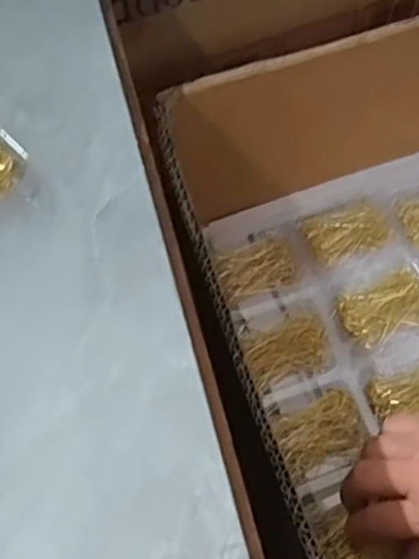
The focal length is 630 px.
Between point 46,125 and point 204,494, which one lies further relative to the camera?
point 46,125

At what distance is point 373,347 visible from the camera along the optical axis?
478mm

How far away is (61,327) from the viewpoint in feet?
0.761

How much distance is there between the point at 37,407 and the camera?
0.220 m

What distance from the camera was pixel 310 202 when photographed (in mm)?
534

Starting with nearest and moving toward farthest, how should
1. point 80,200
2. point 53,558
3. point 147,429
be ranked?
point 53,558 → point 147,429 → point 80,200

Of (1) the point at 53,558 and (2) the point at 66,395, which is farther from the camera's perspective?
(2) the point at 66,395

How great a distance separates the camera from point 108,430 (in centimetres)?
21.6

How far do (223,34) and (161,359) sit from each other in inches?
13.23

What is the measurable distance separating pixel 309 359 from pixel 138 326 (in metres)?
0.265

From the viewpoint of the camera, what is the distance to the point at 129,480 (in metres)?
0.208

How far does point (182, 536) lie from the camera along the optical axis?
19.7 cm

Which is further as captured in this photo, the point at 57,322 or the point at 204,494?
the point at 57,322

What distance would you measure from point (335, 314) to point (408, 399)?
8.3 centimetres

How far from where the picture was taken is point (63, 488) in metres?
0.207

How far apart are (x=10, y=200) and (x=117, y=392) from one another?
89 mm

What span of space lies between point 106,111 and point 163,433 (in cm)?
14.2

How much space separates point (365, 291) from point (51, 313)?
315 mm

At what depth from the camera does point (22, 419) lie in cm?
21.9

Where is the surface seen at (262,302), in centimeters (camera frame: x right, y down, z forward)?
(4.3, 1.9, 50.4)

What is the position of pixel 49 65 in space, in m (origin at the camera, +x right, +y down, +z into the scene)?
(-0.072, -0.097, 0.291)

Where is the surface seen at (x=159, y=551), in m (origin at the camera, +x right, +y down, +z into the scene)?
(-0.015, 0.083, 0.195)

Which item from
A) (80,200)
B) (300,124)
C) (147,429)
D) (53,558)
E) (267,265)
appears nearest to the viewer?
(53,558)
